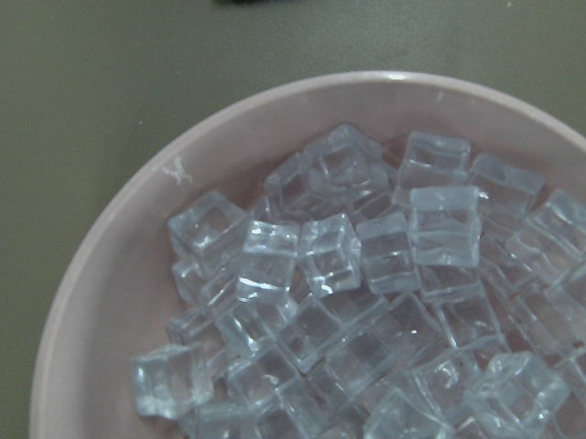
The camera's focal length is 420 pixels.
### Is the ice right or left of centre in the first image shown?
left

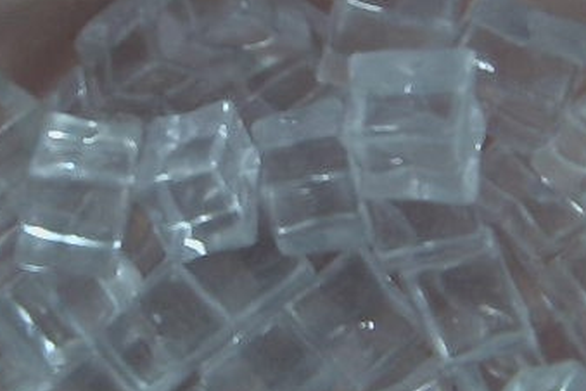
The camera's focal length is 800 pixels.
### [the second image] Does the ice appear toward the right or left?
right

